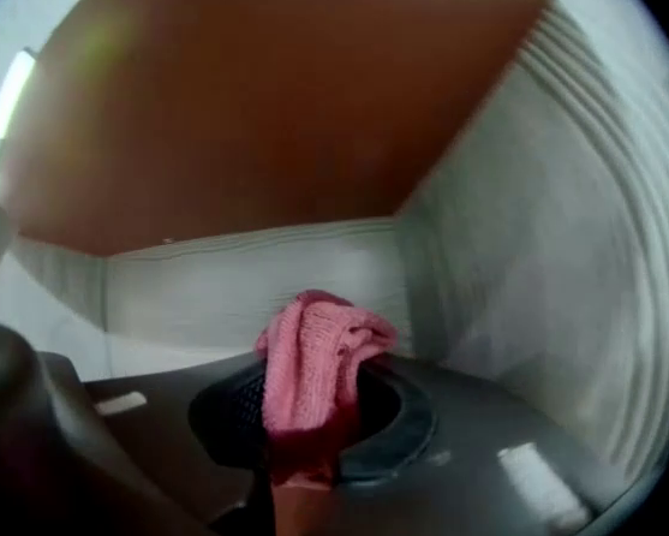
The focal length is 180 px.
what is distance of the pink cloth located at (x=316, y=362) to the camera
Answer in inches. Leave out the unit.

3.2

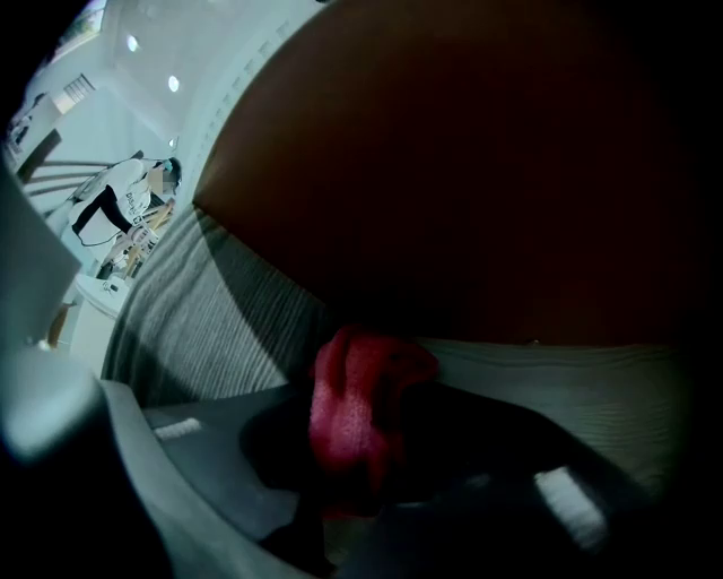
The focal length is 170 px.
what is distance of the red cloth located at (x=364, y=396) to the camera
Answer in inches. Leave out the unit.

2.9

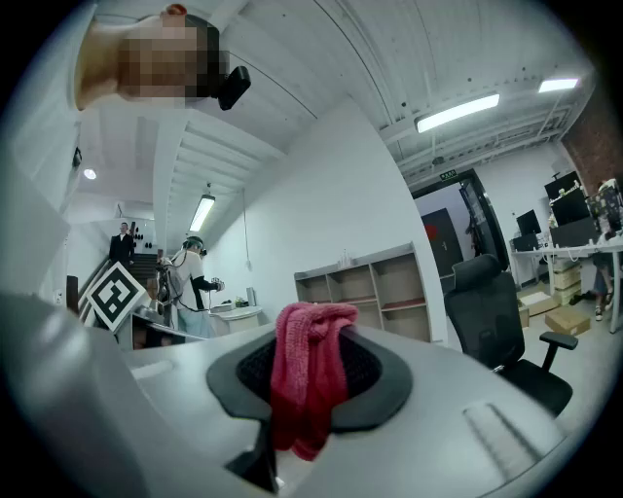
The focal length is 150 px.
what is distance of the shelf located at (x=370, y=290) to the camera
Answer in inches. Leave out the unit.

36.5

